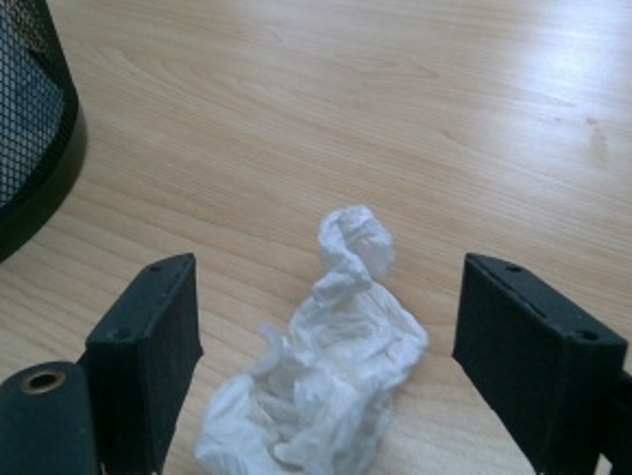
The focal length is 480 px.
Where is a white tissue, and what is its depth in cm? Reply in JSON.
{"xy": [299, 415], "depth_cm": 13.3}
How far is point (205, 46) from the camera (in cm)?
29.5
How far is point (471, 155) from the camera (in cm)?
22.3
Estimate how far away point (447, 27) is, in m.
0.301
